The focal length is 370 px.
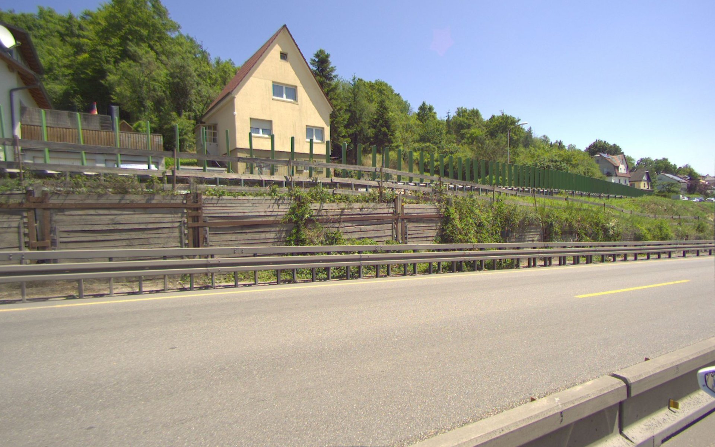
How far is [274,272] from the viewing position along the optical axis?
32.6ft

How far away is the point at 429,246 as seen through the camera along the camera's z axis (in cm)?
1175

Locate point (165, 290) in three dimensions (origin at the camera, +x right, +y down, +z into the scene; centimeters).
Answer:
(-414, 132, 780)

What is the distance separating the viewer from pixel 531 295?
7829 mm

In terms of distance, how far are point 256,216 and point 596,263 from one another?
43.6 ft

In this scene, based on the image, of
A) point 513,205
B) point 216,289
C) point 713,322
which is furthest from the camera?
point 513,205

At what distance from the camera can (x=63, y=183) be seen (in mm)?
8087

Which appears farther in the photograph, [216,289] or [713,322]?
[216,289]

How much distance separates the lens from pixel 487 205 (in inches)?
605

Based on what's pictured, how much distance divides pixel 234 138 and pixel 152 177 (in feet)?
54.9

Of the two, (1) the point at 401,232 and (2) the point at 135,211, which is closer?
(2) the point at 135,211

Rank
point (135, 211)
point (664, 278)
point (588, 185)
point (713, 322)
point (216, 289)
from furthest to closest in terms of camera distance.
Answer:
point (588, 185) > point (664, 278) > point (135, 211) > point (216, 289) > point (713, 322)

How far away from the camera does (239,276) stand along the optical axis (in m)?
9.61

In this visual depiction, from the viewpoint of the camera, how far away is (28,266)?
205 cm

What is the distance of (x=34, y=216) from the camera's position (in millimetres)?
7807

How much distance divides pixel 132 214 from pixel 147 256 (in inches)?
39.5

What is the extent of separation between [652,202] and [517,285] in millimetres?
38037

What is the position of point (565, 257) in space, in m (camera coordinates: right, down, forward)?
(9.63, 1.42, 17.19)

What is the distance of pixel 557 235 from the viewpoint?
17321 mm

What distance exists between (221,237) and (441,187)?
320 inches

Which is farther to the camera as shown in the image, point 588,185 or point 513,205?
point 588,185

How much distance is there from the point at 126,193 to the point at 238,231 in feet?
8.73

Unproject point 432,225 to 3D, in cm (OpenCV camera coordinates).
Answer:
(264, -3, 1339)
